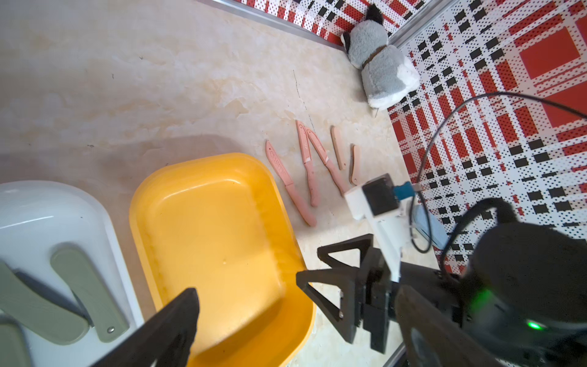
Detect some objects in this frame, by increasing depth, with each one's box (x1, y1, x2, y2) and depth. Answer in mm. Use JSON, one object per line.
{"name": "yellow plastic tray", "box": [129, 154, 316, 367], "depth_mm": 296}
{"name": "pink knife", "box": [265, 140, 317, 227], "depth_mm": 384}
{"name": "pink knife", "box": [296, 120, 320, 207], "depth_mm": 426}
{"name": "pink knife", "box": [306, 128, 349, 195], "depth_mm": 459}
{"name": "small beige wooden piece", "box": [331, 126, 347, 170], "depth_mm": 484}
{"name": "gray plush toy", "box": [341, 4, 419, 110], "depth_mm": 529}

